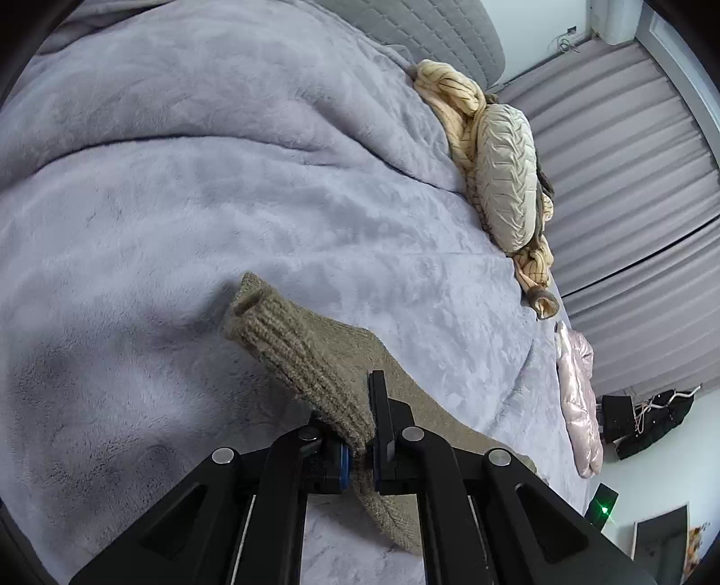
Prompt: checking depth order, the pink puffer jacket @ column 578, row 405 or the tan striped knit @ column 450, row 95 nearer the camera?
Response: The tan striped knit.

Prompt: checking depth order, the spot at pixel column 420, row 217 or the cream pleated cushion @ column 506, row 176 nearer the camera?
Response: The spot at pixel column 420, row 217.

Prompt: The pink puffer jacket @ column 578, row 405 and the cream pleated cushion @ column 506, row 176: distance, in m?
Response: 0.710 m.

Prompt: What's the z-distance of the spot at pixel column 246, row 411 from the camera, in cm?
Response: 12.1 cm.

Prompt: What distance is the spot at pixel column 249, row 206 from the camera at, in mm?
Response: 164 mm.

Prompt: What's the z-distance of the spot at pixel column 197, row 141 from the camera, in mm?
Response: 140 mm.

